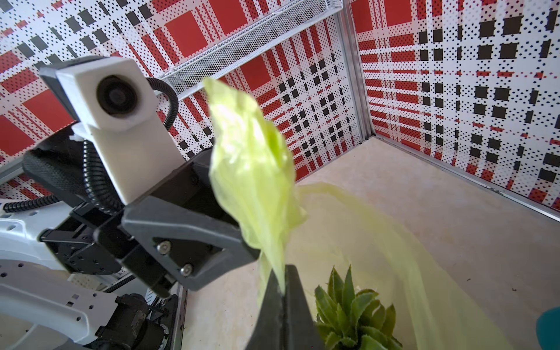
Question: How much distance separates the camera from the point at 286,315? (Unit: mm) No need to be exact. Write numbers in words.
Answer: Sixty-one millimetres.

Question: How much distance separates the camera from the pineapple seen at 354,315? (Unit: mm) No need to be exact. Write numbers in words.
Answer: One hundred seventy-two millimetres.

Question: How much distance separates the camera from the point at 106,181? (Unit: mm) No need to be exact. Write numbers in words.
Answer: One hundred twenty-three millimetres.

